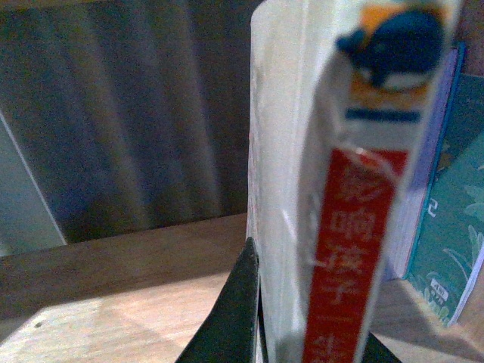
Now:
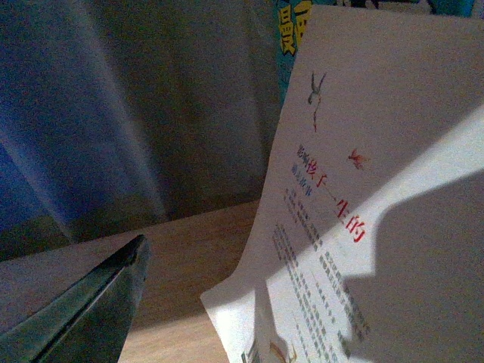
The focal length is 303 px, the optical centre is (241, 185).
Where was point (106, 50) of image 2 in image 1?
[200, 105]
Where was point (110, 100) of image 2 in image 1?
[196, 137]
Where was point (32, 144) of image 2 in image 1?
[141, 163]
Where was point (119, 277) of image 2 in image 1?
on the gripper
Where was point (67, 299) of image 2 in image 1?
on the gripper
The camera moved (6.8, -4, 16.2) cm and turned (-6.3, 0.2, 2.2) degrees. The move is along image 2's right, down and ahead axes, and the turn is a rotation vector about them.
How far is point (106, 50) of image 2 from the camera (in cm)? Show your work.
Match in image 1: (200, 105)
Lens distortion: small
Corrected for the turn = (200, 105) rotated by (6.3, -0.2, -2.2) degrees = (194, 70)
Disparity in x = 194 − 106 = 88 px
Pixels from centre = 194 − 241 = -47 px
Depth = (focal length × move right − pixels from centre × move ahead) / disparity = (303 × 6.8 − (-47) × 16.2) / 88 = (2060.4 − (-761.4)) / 88 = 2821.8 / 88 = 32.1 cm
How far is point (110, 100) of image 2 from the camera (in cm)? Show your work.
Match in image 1: (196, 137)
Lens distortion: small
Corrected for the turn = (196, 137) rotated by (6.3, -0.2, -2.2) degrees = (191, 104)
Disparity in x = 191 − 110 = 81 px
Pixels from centre = 191 − 241 = -50 px
Depth = (focal length × move right − pixels from centre × move ahead) / disparity = (303 × 6.8 − (-50) × 16.2) / 81 = (2060.4 − (-810)) / 81 = 2870.4 / 81 = 35.4 cm
